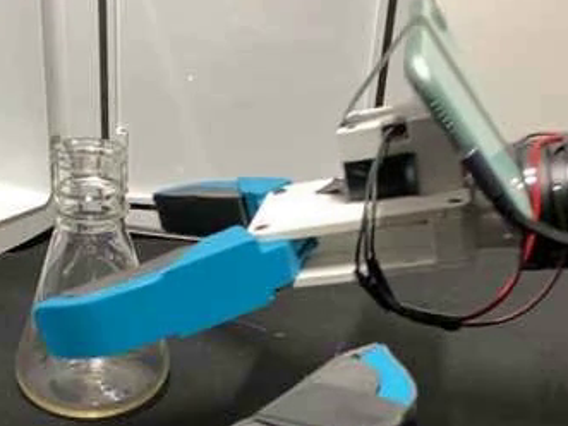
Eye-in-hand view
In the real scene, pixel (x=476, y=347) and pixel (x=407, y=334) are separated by 4.1 cm, point to point.
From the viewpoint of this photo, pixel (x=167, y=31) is 56.3 cm away.
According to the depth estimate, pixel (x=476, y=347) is 45.5 cm from the camera.
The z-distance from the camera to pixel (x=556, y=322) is 49.9 cm.
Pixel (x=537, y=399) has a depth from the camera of 40.2 cm.
